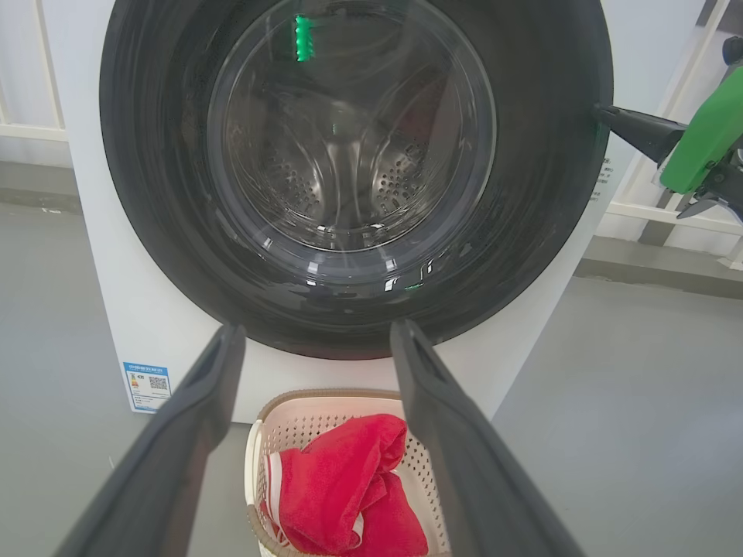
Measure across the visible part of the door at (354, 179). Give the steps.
Physical span: about 48.5 cm
Opposite edges: (113, 179), (596, 179)
Span in the image = 596 - 113 = 483 px
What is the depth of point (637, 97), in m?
0.358
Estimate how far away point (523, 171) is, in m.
0.372
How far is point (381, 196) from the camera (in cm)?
46.3
